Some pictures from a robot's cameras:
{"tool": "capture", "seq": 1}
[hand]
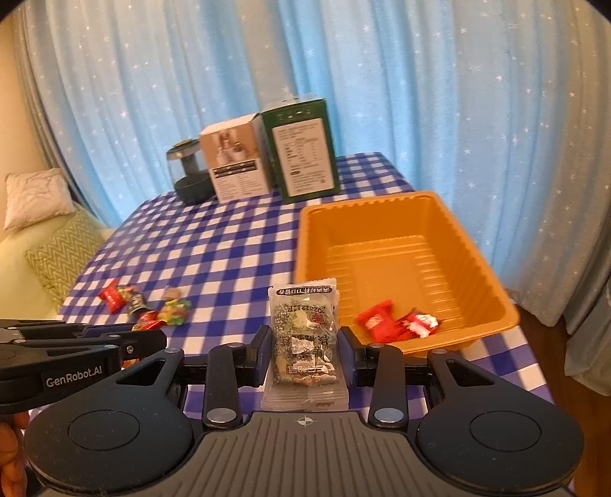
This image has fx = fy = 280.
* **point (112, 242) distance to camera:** 66.3 centimetres
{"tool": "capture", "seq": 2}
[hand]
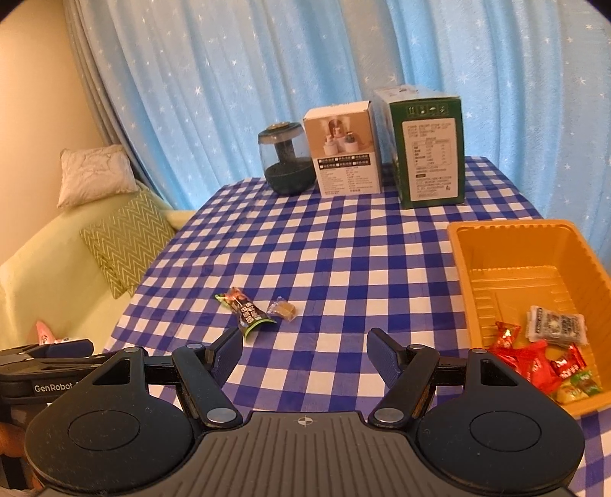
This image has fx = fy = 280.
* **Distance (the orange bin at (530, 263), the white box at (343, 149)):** 40.7 centimetres
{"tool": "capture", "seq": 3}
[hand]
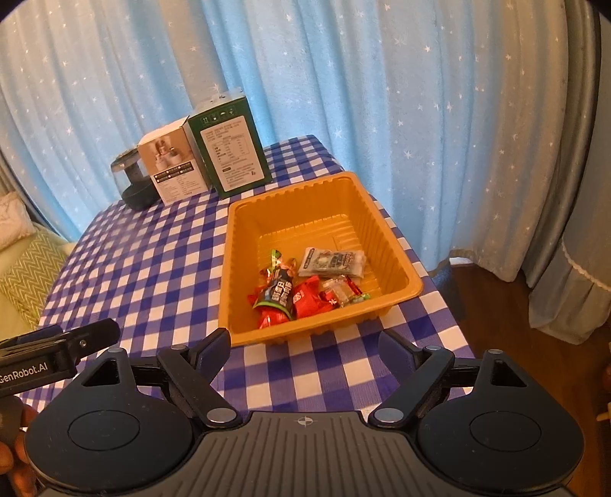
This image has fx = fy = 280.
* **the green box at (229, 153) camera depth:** 55.0 centimetres
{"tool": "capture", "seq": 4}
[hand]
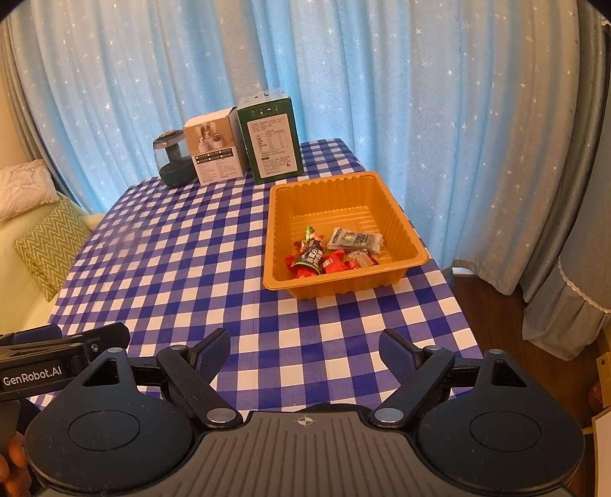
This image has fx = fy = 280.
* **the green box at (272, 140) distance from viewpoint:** 62.9 centimetres
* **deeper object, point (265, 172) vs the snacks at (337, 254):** point (265, 172)
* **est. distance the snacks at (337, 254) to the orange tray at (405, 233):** 11.3 centimetres
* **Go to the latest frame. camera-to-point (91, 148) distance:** 106.6 centimetres
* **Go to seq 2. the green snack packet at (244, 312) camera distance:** 38.5 centimetres
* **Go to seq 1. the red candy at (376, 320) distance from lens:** 29.5 centimetres
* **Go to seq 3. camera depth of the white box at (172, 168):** 62.0 centimetres
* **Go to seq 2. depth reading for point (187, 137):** 112.2 centimetres
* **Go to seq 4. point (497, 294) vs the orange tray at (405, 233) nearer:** the orange tray at (405, 233)
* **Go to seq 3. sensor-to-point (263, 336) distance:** 27.2 centimetres
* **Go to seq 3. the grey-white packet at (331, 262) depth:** 37.8 centimetres
